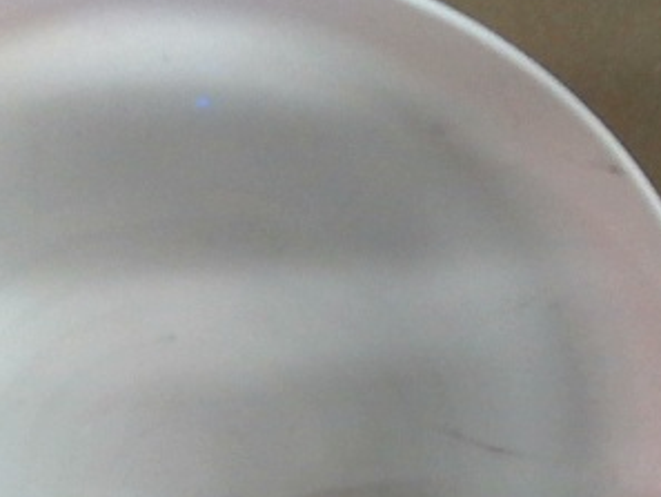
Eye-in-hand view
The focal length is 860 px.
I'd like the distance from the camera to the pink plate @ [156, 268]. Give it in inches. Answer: 5.6 inches.
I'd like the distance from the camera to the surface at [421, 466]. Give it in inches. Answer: 6.1 inches.
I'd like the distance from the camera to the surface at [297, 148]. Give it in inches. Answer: 5.5 inches.
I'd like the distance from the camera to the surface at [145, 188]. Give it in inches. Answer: 5.5 inches.
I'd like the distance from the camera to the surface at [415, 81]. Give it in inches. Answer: 5.3 inches.
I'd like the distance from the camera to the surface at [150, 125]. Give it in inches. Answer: 5.4 inches.
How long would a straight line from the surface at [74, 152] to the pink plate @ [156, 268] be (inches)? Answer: 0.9 inches.
